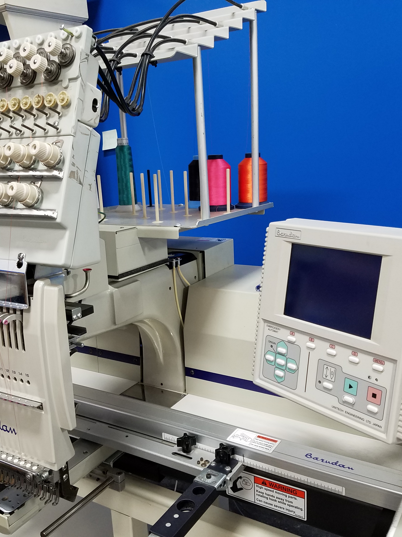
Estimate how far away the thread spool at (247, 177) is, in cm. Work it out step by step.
Edge pixels: (250, 153), (248, 207)
Real size ≈ 12.1 cm
Apparent size = √((250 − 248)² + (207 − 153)²) = 54 px
Focal length ≈ 540 px
Distance from the camera = focal length × real size ÷ apparent size = 540 × 12.1 ÷ 54 = 121.0 cm
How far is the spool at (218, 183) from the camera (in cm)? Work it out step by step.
Edge pixels: (218, 154), (218, 211)
Real size ≈ 12.3 cm
Apparent size = 211 − 154 = 57 px
Distance from the camera = focal length × real size ÷ apparent size = 540 × 12.3 ÷ 57 = 116.5 cm
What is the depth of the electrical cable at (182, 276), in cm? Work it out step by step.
Edge pixels: (176, 260), (188, 286)
Real size ≈ 5.3 cm
Apparent size = √((188 − 176)² + (286 − 260)²) = 29 px
Distance from the camera = focal length × real size ÷ apparent size = 540 × 5.3 ÷ 29 = 98.7 cm
